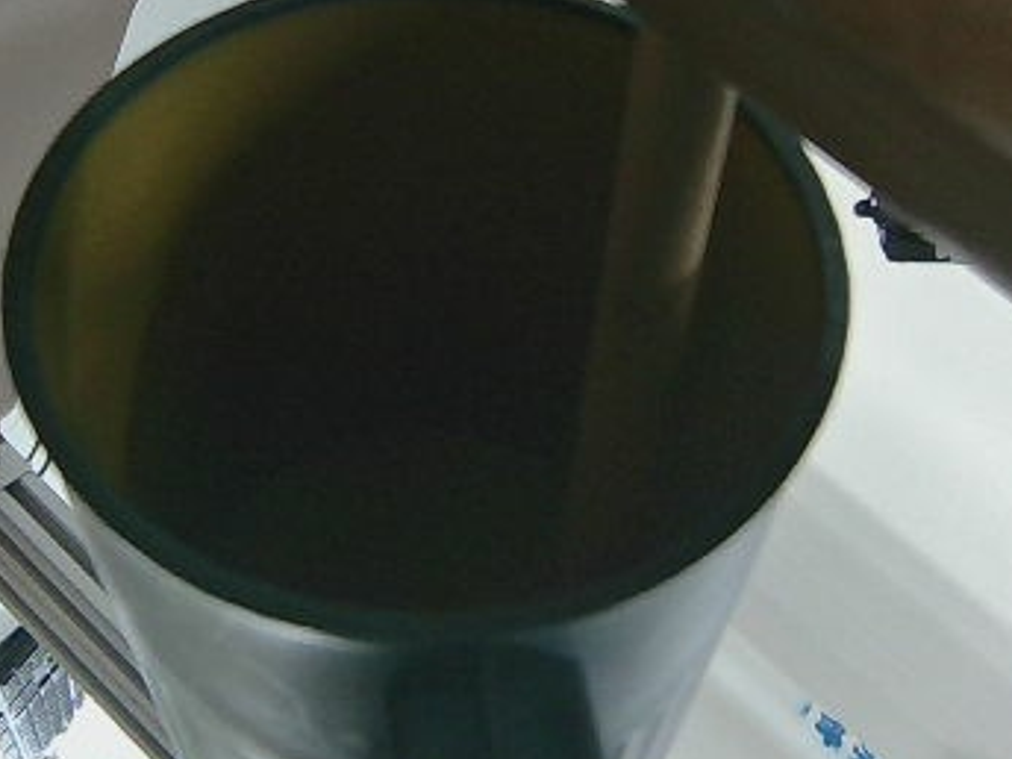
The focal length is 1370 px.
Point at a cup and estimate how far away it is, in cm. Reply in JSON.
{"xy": [301, 263], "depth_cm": 17.0}
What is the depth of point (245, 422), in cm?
18.0
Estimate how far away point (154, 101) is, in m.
0.142
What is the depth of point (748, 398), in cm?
14.2
